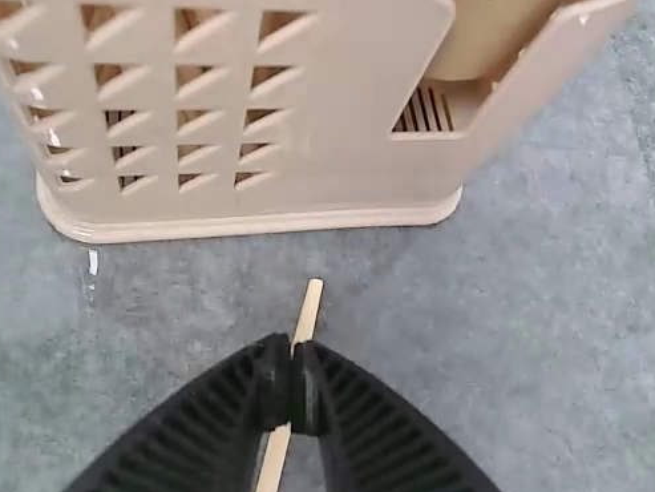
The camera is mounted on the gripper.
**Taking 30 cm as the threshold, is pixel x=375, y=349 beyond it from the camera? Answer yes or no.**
No.

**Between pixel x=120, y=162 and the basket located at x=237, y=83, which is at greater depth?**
pixel x=120, y=162

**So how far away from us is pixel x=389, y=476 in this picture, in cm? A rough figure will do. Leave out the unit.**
9

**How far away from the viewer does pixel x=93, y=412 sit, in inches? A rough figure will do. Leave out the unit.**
7

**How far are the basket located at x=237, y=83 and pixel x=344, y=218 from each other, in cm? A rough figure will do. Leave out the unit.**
8

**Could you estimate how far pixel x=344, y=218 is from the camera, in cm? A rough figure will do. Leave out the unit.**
20

